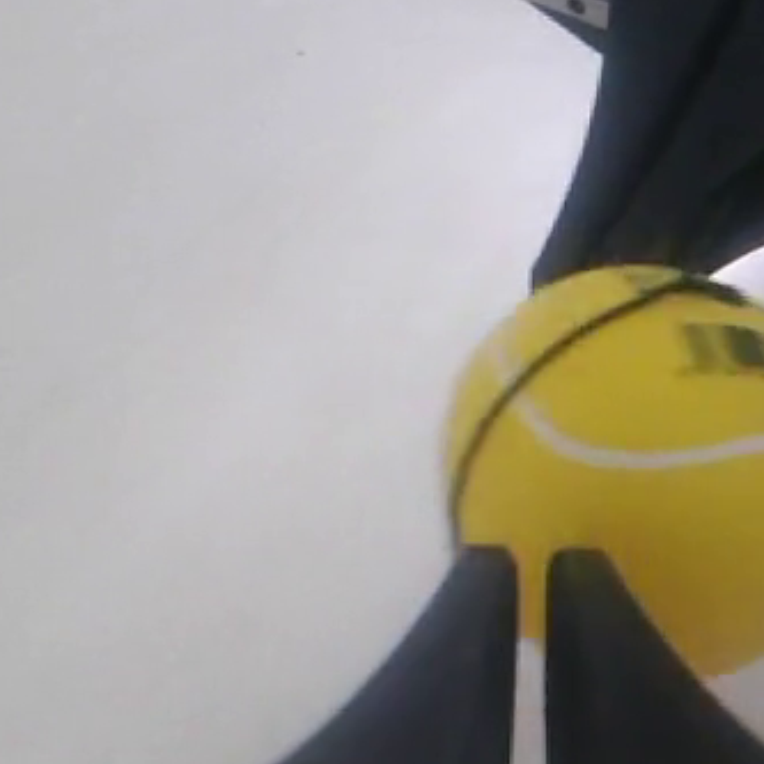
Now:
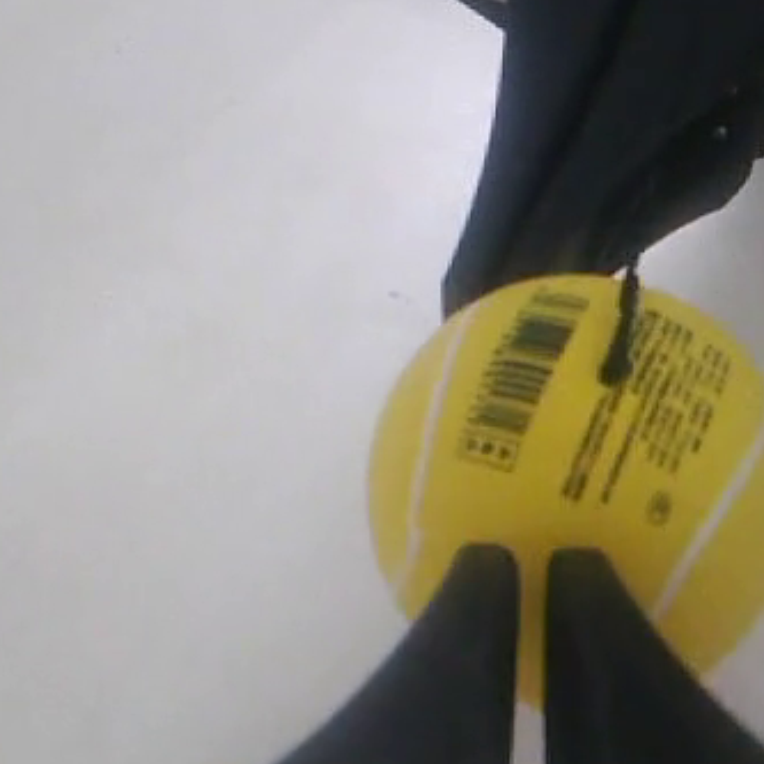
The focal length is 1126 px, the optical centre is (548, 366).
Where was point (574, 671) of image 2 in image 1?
on the gripper
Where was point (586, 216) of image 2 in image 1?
moved
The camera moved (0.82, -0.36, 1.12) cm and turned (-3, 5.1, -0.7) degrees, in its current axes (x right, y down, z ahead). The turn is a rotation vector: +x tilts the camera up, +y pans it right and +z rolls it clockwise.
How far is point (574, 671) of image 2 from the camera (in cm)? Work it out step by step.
Match in image 1: it moves with the camera, so can't triangulate
Estimated depth: about 9.0 cm
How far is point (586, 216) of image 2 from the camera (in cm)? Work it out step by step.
Match in image 1: it moved, so can't triangulate
Estimated depth: about 16.7 cm
